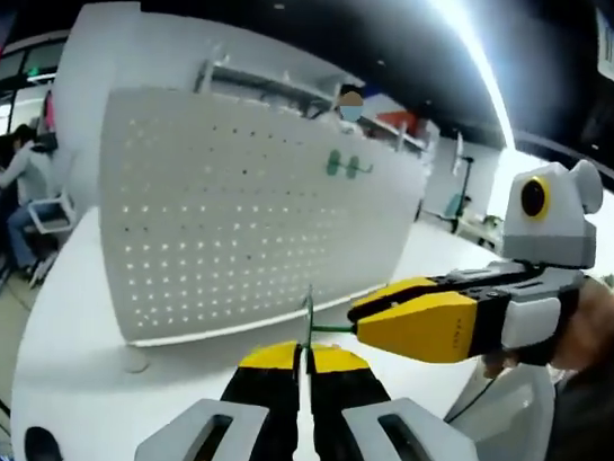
**Question:** In the actual world, the spot at (198, 85) is how far from the spot at (323, 99) (m)? Tell me briefly.
**Answer:** Estimated: 1.49 m.

**Question:** quick q: the spot at (169, 233) under 0.7 m from the cam?
**Answer:** yes

**Question:** Verify: the spot at (300, 436) has smaller depth from the camera than the spot at (323, 99).
**Answer:** yes

**Question:** Guess how far the spot at (145, 162) is from the lens. Give it in m. Answer in a sentence.
**Answer:** The camera is 0.22 m from the spot at (145, 162).

**Question:** The spot at (139, 58) is how far from the camera (m)? Answer in a sentence.
**Answer:** The depth is 1.56 m.

**Question:** In this picture, how far from the camera is the spot at (198, 85) (m)? Answer in a sentence.
**Answer:** It's roughly 2.09 m from the lens.

